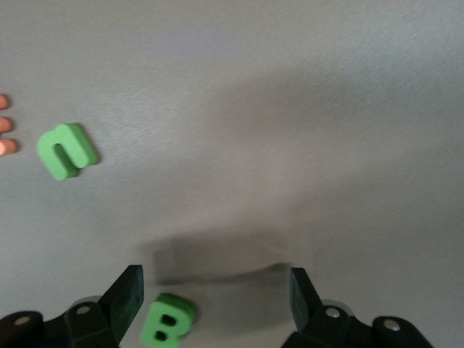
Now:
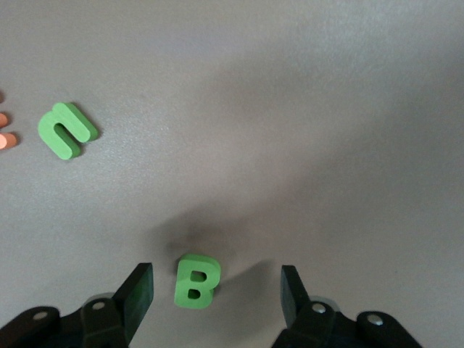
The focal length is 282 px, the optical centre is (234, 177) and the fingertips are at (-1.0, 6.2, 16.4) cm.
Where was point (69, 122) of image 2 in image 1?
[69, 145]
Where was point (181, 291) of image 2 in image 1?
[149, 331]
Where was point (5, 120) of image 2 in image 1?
[7, 126]
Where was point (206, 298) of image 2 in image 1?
[172, 343]
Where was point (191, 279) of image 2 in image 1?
[160, 322]
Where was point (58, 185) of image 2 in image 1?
[48, 202]
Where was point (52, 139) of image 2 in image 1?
[49, 157]
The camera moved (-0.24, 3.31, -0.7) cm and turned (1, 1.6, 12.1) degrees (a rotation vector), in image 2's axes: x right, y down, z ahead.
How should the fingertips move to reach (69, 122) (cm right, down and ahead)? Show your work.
Match in image 1: (69, 145)
Lens distortion: small
With the camera's turn undone = (69, 145) rotated by (-1, -1.6, -12.1) degrees = (56, 186)
Parallax in y = 186 - 122 = 64 px
Pixels from centre = 186 - 177 = 9 px
Depth = (focal length × move down - pixels from centre × move ahead) / parallax = (282 × 3.31 - 9 × (-0.7)) / 64 = (933.42 - (-6.3)) / 64 = 939.72 / 64 = 14.7 cm
Right of the camera = (x - centre x) × depth / focal length = (69 - 234) × 14.7 / 282 = -8.6 cm
Down from the camera = (y - centre y) × depth / focal length = (122 - 177) × 14.7 / 282 = -2.9 cm
From the fingertips = (right, down, depth) - fingertips = (-8.6, -2.9, 14.7) - (-1.0, 6.2, 16.4) = (-7.6, -9.1, -1.7) cm
Would the fingertips close on that exact spot? no
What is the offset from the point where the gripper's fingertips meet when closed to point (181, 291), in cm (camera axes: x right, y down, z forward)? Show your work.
Match in image 1: (149, 331)
Lens distortion: small
With the camera's turn undone = (149, 331) rotated by (-1, -1.6, -12.1) degrees = (175, 354)
Parallax in y = 354 - 291 = 63 px
Pixels from centre = 354 - 177 = 177 px
Depth = (focal length × move down - pixels from centre × move ahead) / parallax = (282 × 3.31 - 177 × (-0.7)) / 63 = (933.42 - (-123.9)) / 63 = 1057.32 / 63 = 16.8 cm
Right of the camera = (x - centre x) × depth / focal length = (181 - 234) × 16.8 / 282 = -3.2 cm
Down from the camera = (y - centre y) × depth / focal length = (291 - 177) × 16.8 / 282 = 6.8 cm
From the fingertips = (right, down, depth) - fingertips = (-3.2, 6.8, 16.8) - (-1.0, 6.2, 16.4) = (-2.2, 0.6, 0.4) cm
Would the fingertips close on that exact spot? maybe
